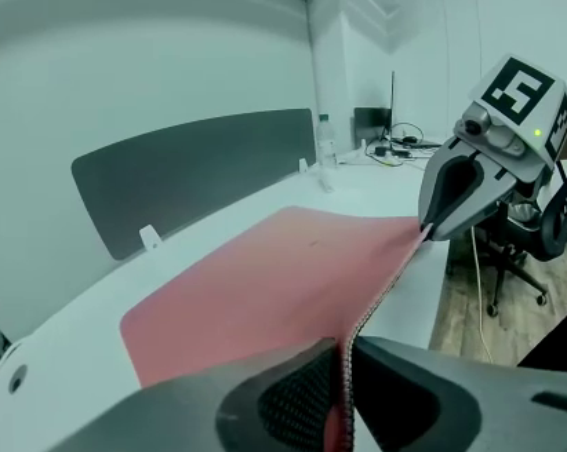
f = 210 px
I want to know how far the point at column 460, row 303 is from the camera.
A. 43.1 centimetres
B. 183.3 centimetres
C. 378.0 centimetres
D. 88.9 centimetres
D. 88.9 centimetres

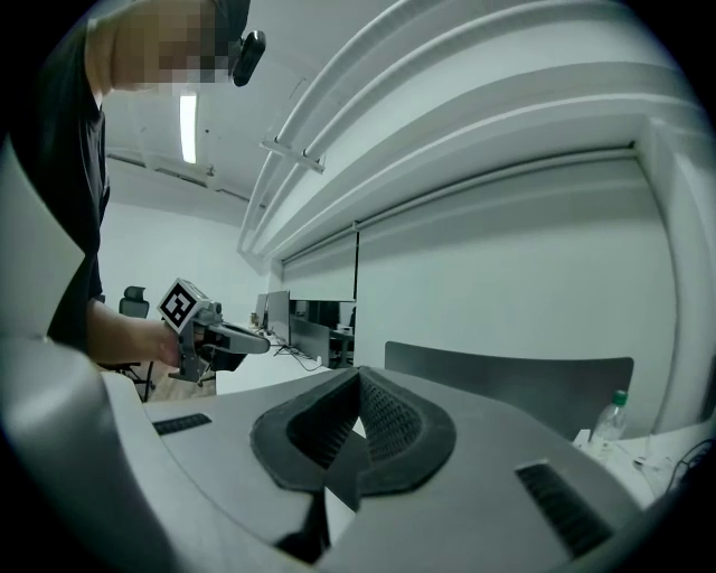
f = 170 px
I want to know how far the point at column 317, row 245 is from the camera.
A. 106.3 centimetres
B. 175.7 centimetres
B. 175.7 centimetres

